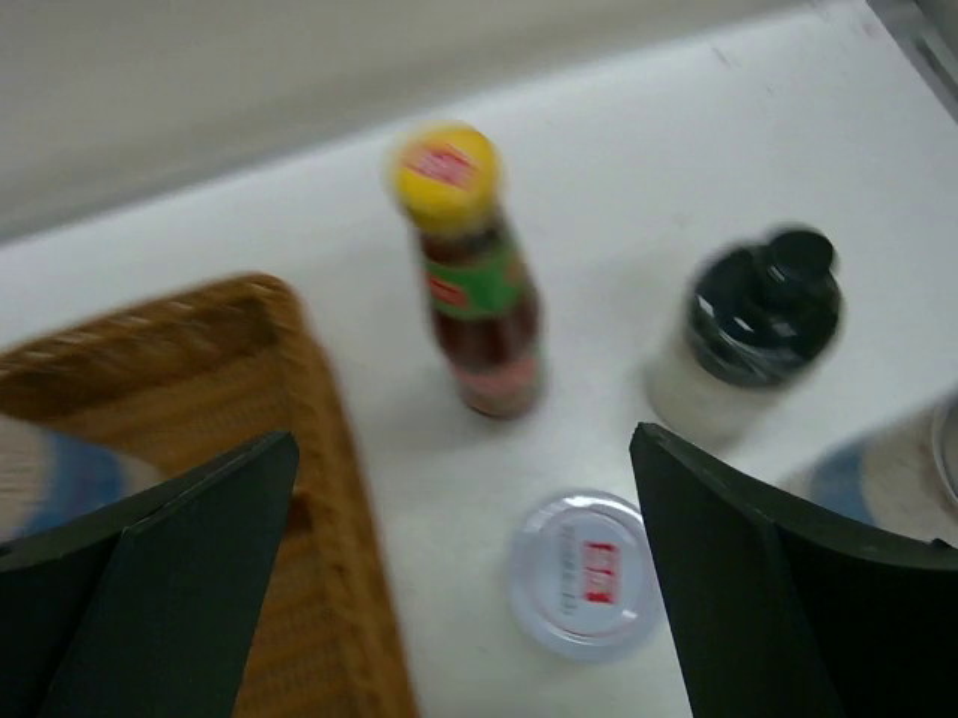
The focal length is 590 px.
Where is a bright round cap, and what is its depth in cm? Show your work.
Location: (446, 168)
Edges: (398, 196), (497, 163)
Apparent span = sqrt((497 - 398)^2 + (196 - 163)^2) = 104 px
Actual span: about 3.2 cm
Distance from the camera = focal length * actual span / apparent span = 590 * 3.2 / 104 = 18.2 cm
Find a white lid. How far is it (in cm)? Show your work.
Location: (584, 587)
Edges: (562, 495), (599, 659)
Apparent span = sqrt((599 - 562)^2 + (659 - 495)^2) = 168 px
Actual span: about 5.9 cm
Distance from the camera = focal length * actual span / apparent span = 590 * 5.9 / 168 = 20.7 cm
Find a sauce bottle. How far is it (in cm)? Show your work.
Location: (484, 298)
Edges: (425, 285), (522, 259)
Apparent span = sqrt((522 - 425)^2 + (285 - 259)^2) = 100 px
Actual span: about 3.6 cm
Distance from the camera = focal length * actual span / apparent span = 590 * 3.6 / 100 = 21.2 cm
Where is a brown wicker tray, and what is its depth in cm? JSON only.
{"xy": [171, 380], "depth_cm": 36.5}
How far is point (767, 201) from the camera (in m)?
0.374
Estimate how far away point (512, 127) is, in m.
0.422
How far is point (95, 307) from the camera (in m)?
0.411
